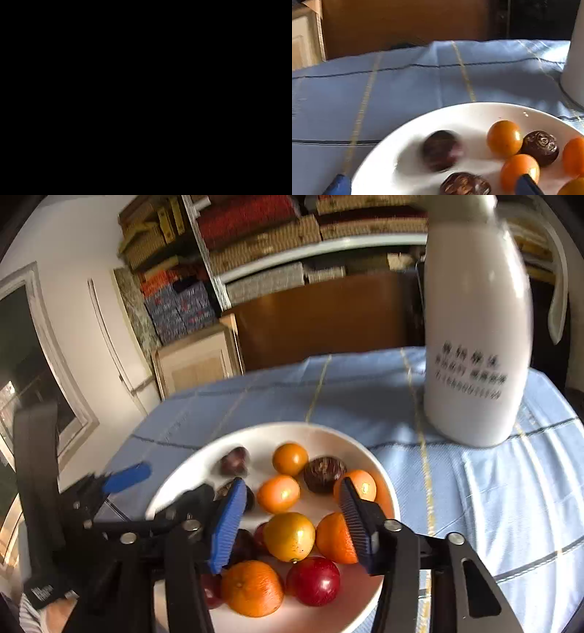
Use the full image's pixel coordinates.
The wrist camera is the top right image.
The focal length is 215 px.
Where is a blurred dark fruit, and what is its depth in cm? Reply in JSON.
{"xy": [442, 150], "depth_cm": 19.1}
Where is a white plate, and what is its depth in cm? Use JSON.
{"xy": [373, 179], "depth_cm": 17.5}
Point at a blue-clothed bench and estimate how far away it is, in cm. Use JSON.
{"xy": [297, 116], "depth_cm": 28.8}
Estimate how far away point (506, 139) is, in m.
0.194
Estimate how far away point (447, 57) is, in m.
0.398
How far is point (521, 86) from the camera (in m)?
0.320
